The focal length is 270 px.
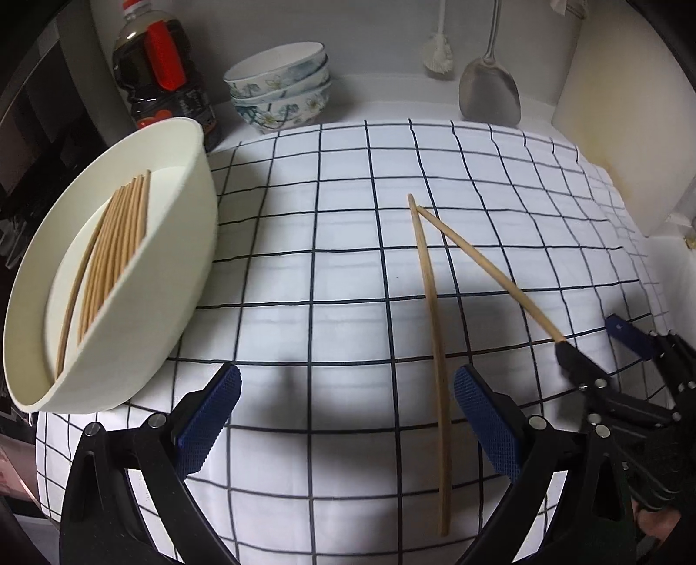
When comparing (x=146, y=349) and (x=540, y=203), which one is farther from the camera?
(x=540, y=203)

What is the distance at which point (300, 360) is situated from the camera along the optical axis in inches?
5.81

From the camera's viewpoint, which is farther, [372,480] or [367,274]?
[367,274]

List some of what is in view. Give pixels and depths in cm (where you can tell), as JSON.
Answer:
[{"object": "pale board", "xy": [631, 109]}, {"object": "white oval bowl", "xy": [183, 283], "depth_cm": 13.3}, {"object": "dark sauce bottle", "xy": [161, 78]}, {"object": "hanging brush", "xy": [437, 52]}, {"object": "checked cloth", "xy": [305, 261], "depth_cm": 17.9}, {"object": "metal spatula", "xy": [490, 91], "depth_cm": 21.9}]

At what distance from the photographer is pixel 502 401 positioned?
0.075 m

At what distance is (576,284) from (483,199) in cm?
11.0

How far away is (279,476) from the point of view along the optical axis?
11.5 cm

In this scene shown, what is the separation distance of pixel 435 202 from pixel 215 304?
18.4 centimetres

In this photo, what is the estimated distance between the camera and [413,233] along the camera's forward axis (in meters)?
0.186

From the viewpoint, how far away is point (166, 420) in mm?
63

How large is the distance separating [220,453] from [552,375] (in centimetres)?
21.0

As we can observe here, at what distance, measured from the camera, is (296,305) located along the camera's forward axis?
0.164m

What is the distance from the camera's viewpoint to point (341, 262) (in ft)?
0.584

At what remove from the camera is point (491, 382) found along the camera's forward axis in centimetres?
13.4

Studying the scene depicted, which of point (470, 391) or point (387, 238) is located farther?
point (387, 238)

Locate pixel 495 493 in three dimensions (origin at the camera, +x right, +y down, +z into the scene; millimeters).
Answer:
(83, 115, 101)

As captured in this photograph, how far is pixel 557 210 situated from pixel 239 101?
13.56 inches

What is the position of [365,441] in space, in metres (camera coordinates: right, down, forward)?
(0.009, 0.079, 0.125)
